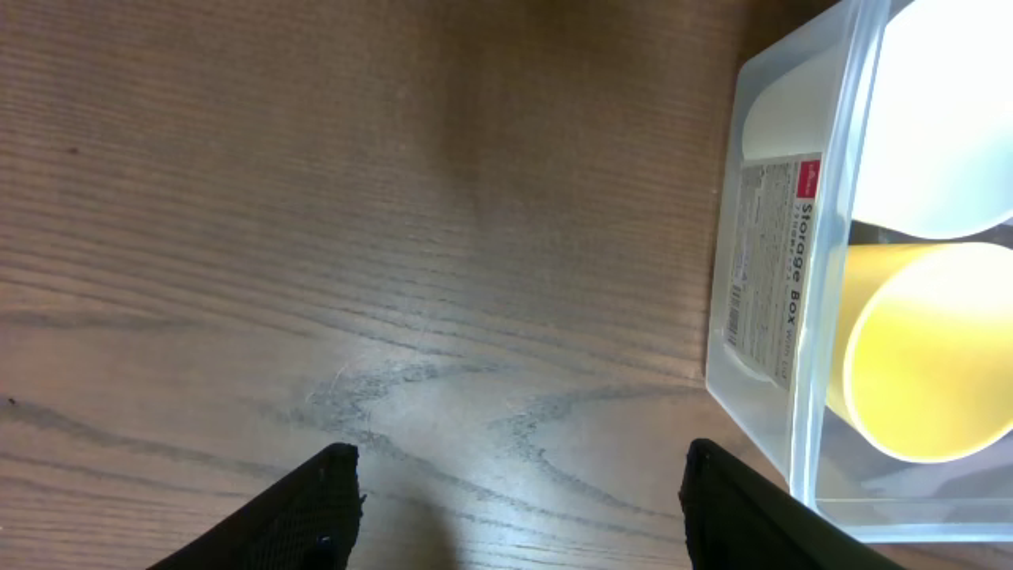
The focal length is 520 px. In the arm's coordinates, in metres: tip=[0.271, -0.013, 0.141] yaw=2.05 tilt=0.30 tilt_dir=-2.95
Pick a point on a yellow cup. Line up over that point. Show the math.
Yellow cup: at (920, 393)
Going straight down, the gripper lands at: (480, 303)
Offset right in the image ≈ 0.167 m
Offset up in the image ≈ -0.023 m
Image right, in the arm's axes = (cos(yaw), sin(yaw)) = (cos(2.05), sin(2.05)) = (-0.461, 0.887)
Image up, in the arm's axes = (-sin(yaw), cos(yaw)) = (-0.887, -0.461)
Move = offset right × image right + offset up × image up = 0.167 × (-0.461, 0.887) + (-0.023) × (-0.887, -0.461) = (-0.057, 0.159) m
New position = tip + move = (0.271, -0.013) + (-0.057, 0.159) = (0.214, 0.146) m
Distance to move = √((-0.057)² + 0.159²) = 0.169 m
Lined up before the move (within 0.02 m)? 0.169 ≥ 0.02, so no
